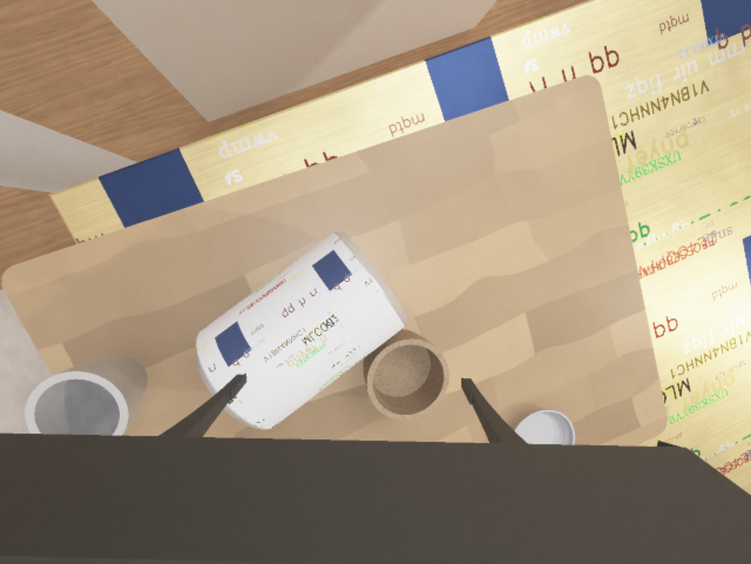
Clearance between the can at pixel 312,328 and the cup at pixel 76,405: 45 mm
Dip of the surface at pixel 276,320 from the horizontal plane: 32 degrees
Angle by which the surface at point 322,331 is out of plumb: 89 degrees
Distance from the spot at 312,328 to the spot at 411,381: 118 mm
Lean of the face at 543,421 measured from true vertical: 88 degrees
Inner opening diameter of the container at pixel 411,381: 51 mm
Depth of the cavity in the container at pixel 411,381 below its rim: 26 mm
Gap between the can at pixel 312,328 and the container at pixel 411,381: 8 mm
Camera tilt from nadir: 13 degrees
